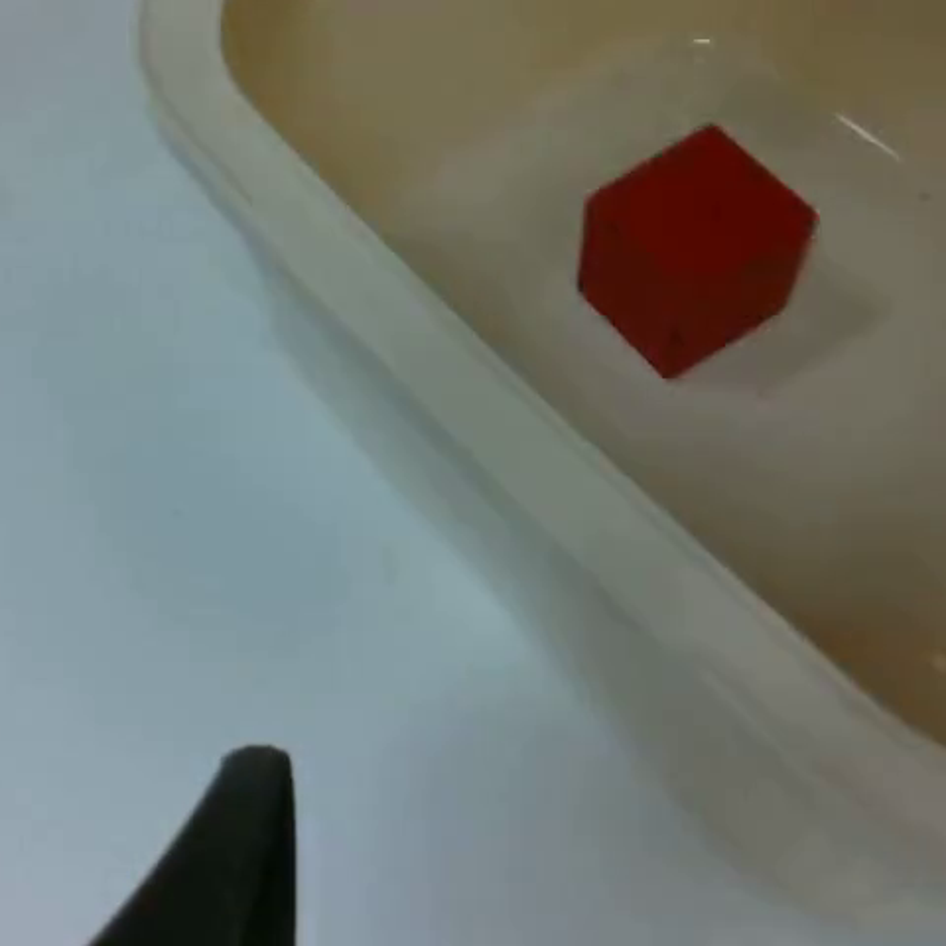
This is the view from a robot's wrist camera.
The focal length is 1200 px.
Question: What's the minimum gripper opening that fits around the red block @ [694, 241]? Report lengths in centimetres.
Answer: About 6.5 cm

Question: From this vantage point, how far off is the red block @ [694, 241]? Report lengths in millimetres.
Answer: About 355 mm

